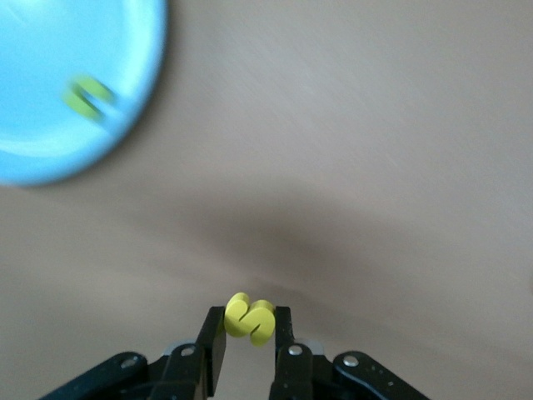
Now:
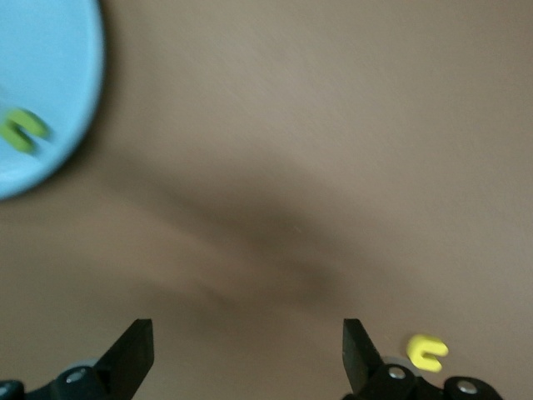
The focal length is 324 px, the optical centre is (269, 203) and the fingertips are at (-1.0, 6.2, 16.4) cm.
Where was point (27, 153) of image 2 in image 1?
[92, 120]
